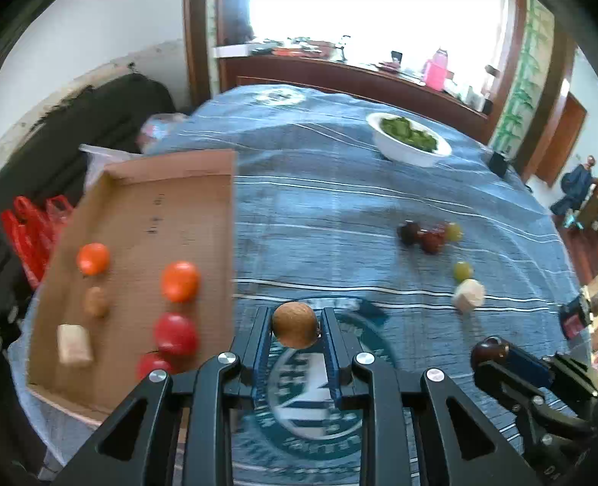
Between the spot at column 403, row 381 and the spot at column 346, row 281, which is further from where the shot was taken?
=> spot at column 346, row 281
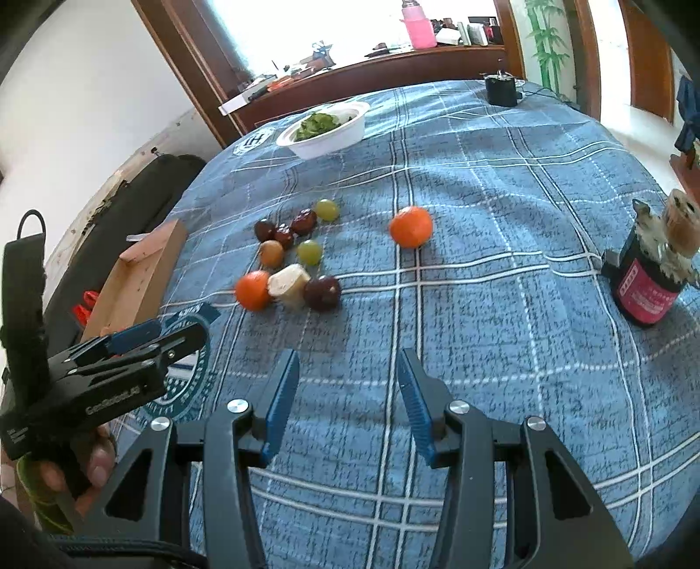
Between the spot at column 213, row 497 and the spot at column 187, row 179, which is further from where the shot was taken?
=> spot at column 187, row 179
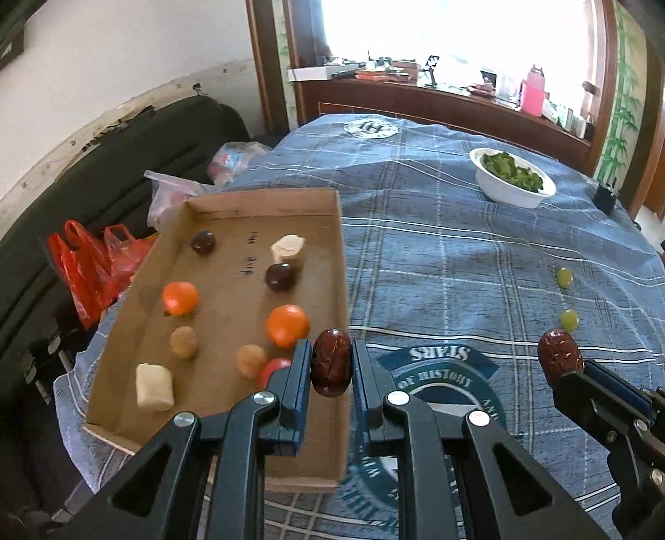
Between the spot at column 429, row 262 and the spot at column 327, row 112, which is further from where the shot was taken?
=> spot at column 327, row 112
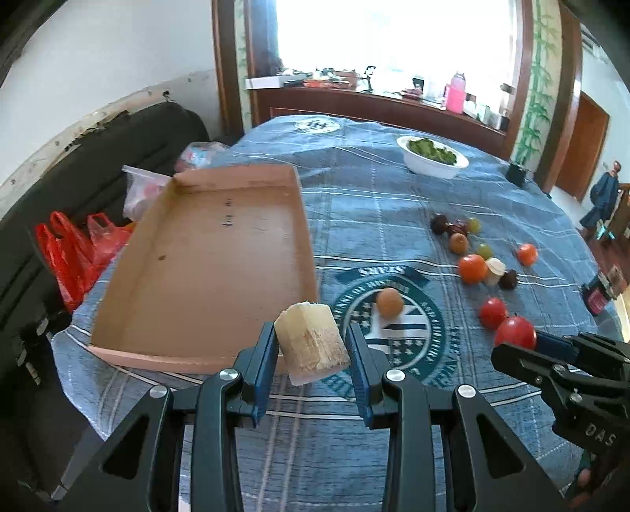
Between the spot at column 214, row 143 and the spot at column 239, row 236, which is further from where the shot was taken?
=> spot at column 214, row 143
